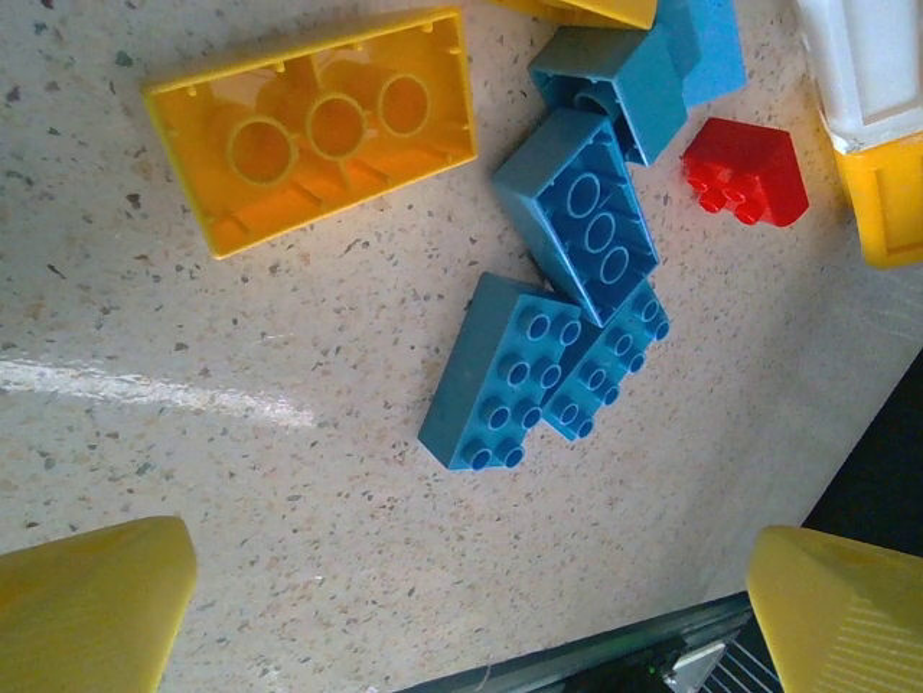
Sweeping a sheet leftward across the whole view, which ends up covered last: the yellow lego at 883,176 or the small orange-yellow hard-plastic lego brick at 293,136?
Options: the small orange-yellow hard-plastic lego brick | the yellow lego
the small orange-yellow hard-plastic lego brick
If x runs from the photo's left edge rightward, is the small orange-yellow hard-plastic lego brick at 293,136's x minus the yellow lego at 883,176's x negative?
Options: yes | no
yes
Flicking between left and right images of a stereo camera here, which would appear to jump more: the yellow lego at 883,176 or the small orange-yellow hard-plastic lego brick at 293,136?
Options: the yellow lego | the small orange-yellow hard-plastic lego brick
the small orange-yellow hard-plastic lego brick
